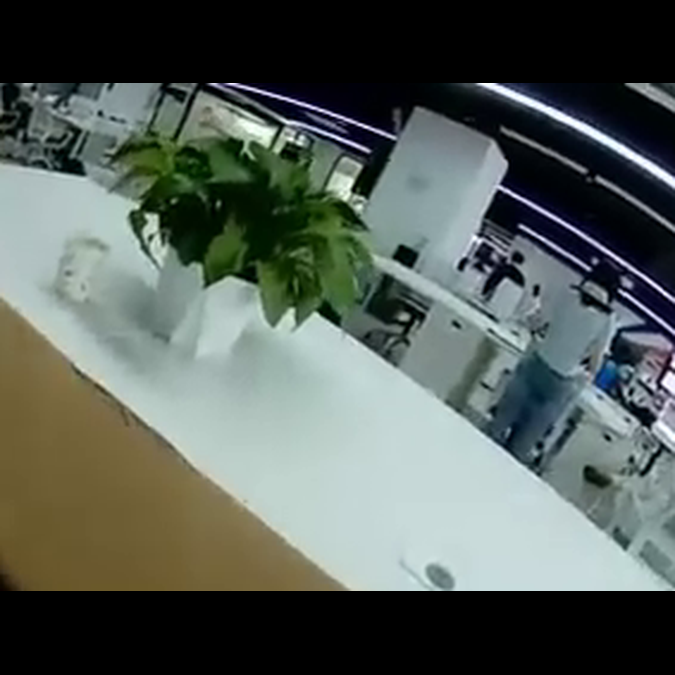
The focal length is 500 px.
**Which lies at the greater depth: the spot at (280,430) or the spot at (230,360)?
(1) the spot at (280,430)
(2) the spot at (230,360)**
2

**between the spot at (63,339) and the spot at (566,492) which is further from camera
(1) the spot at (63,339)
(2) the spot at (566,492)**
2

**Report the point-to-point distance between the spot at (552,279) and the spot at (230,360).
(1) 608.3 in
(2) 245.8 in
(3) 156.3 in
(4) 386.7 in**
2

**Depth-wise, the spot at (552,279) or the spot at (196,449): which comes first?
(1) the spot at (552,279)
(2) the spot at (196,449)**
2

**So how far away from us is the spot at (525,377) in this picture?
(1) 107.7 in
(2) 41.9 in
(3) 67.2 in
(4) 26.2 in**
1

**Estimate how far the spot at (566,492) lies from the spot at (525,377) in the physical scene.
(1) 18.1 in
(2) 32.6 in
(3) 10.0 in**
2

